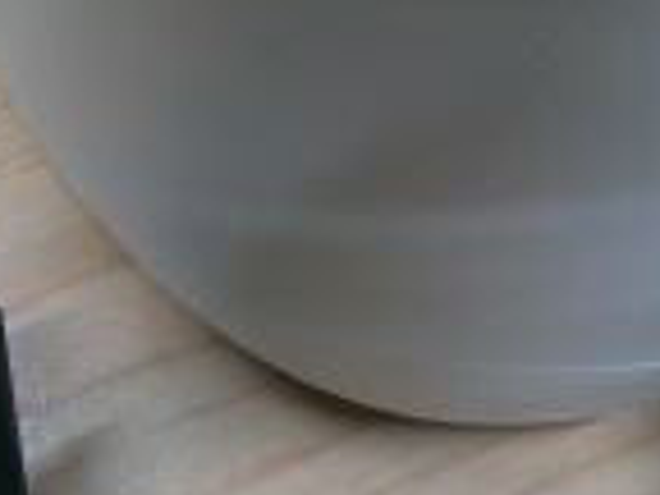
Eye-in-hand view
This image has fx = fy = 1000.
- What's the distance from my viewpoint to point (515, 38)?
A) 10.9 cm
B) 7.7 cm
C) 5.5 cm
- C
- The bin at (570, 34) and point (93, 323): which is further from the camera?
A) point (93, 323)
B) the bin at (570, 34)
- A
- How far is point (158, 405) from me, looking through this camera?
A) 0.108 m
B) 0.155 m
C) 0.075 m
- A
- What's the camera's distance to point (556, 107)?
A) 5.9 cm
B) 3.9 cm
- A
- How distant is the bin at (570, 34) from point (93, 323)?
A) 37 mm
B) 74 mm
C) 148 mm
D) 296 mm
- B
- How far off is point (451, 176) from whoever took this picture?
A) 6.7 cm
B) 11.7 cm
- A
